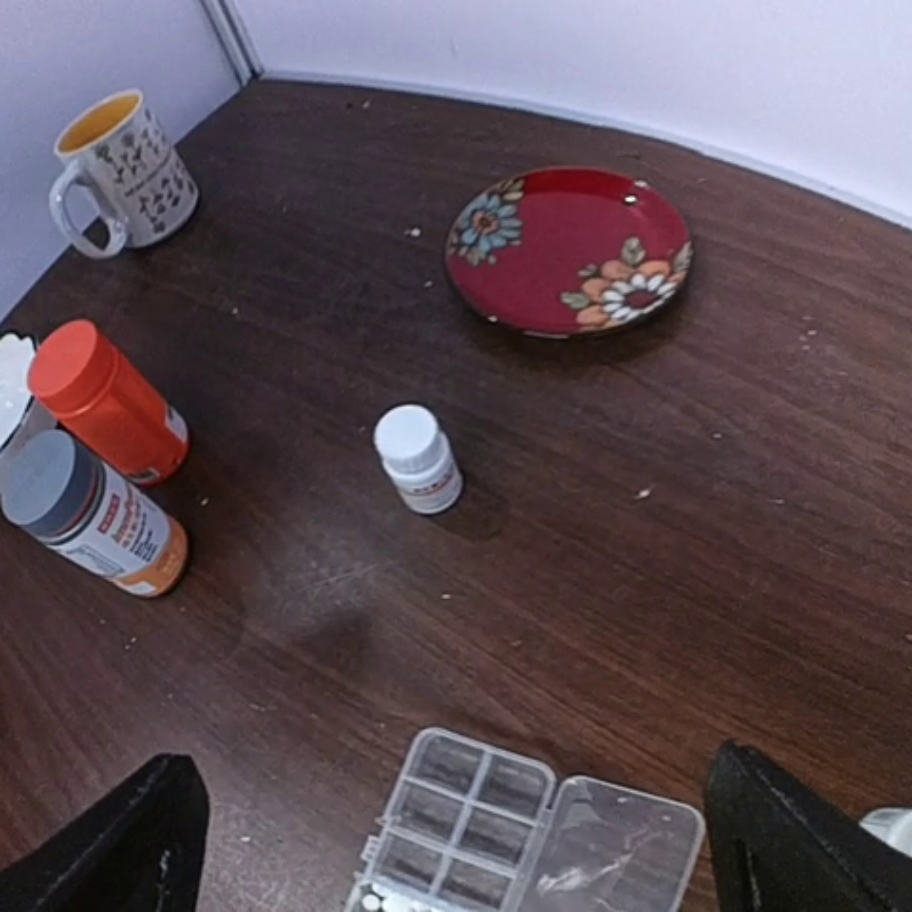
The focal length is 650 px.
Seen from the wrist camera, should the robot steer its gripper right or left to retreat from the cap at x=75, y=365?

right

To find the cap at x=75, y=365 in the image after spotting the small white bottle at x=411, y=445, should I look right or left?

left

